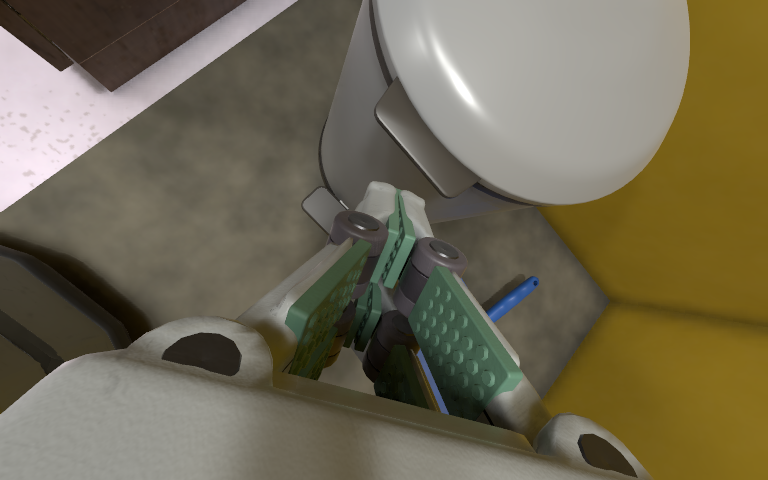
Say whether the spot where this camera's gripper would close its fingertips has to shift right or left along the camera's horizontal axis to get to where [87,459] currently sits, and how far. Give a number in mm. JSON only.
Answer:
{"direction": "left", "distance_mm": 20}

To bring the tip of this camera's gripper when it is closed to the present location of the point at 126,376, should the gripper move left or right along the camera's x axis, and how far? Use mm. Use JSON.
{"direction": "left", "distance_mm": 22}

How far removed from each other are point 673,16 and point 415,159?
20.2 cm

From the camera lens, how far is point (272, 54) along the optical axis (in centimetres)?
49.5

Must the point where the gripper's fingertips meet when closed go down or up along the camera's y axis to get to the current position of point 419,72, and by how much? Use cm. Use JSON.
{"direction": "up", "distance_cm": 9.7}

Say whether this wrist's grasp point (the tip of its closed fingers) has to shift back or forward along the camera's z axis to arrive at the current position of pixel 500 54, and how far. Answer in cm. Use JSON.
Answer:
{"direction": "forward", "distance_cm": 3.7}

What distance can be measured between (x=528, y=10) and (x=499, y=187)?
9.4cm

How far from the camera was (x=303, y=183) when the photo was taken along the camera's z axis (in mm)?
504

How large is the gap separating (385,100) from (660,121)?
0.617ft

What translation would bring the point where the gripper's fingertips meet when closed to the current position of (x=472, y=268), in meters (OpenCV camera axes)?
(0.172, 0.049, 0.464)

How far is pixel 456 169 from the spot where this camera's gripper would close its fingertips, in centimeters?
8.6

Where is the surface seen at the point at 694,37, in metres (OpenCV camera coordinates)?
(0.297, -0.194, 0.296)

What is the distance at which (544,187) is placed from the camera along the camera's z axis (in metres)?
0.19

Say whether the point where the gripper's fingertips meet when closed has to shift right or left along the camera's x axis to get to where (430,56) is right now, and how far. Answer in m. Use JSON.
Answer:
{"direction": "right", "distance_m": 0.028}

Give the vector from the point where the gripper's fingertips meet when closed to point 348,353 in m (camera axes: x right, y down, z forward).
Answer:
(-0.057, 0.184, 0.391)

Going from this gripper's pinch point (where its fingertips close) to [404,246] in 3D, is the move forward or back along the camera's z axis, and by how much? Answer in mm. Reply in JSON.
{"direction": "back", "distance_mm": 36}

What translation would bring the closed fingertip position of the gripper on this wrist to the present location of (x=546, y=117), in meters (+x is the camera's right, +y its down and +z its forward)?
(0.095, -0.075, 0.047)

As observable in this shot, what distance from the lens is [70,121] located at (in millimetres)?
417

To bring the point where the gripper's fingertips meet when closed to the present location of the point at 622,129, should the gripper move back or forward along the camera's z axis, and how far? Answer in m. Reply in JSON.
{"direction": "forward", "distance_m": 0.064}

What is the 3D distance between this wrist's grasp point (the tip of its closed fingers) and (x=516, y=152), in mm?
109
